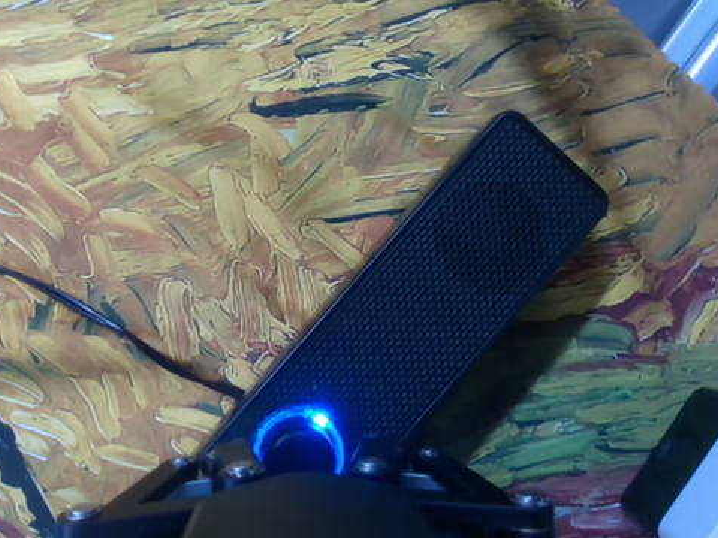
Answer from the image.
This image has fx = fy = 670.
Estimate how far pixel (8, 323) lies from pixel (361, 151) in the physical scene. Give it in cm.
18.3 centimeters

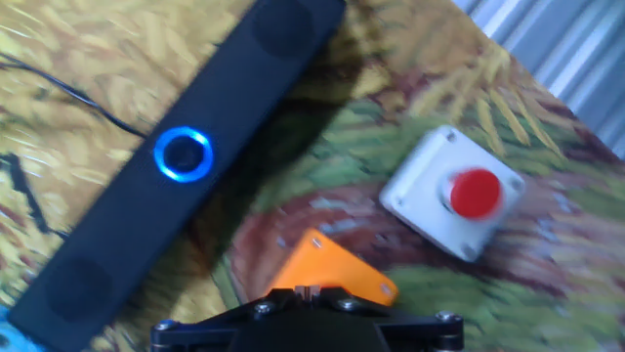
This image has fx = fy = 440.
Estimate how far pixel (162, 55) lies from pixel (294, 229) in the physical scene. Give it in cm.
16.6 centimeters

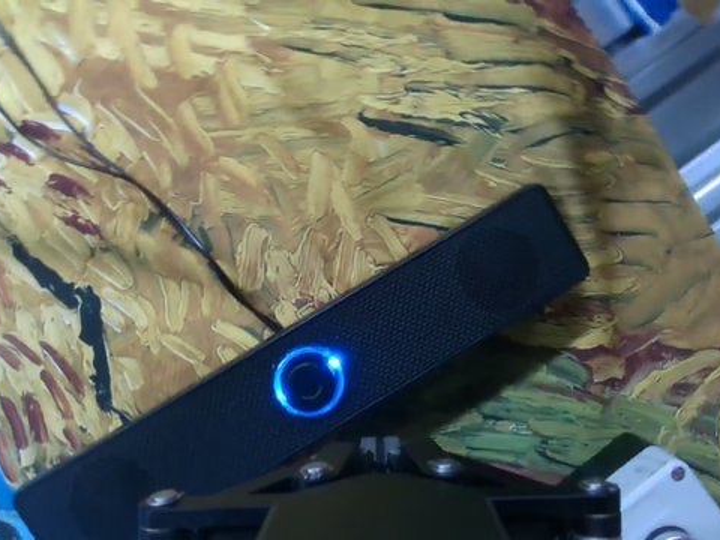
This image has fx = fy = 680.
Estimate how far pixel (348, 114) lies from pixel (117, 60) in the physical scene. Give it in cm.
14.0 centimeters

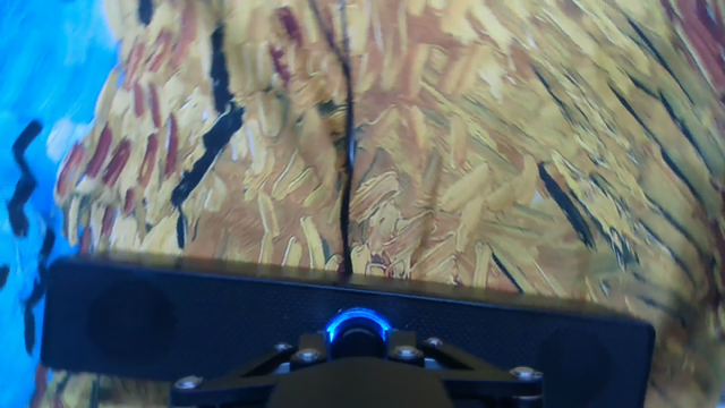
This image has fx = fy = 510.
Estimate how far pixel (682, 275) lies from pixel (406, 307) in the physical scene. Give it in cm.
19.1 centimeters

